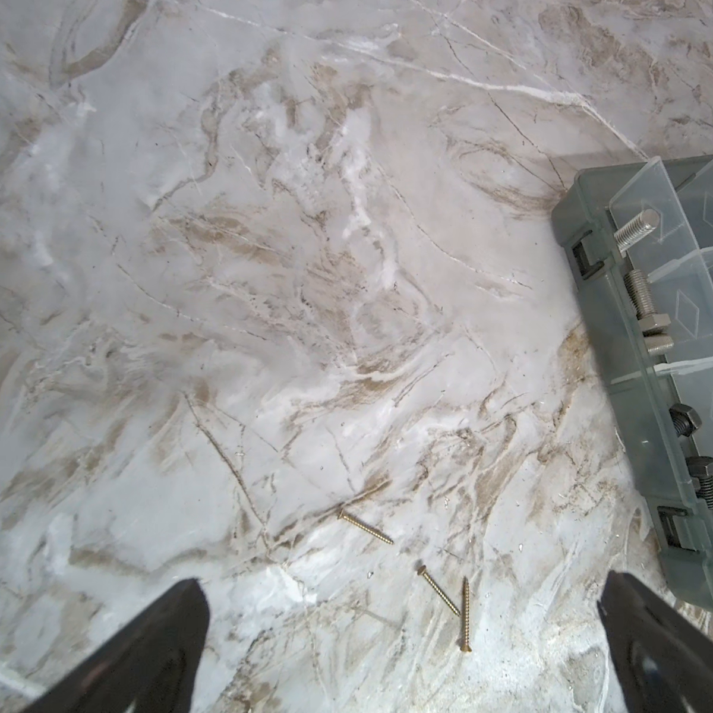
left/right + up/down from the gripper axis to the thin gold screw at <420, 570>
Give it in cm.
Shift 1.0 centimetres to the right and 13.2 centimetres down.
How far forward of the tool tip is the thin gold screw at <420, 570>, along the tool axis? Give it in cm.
About 11.5 centimetres along the axis.
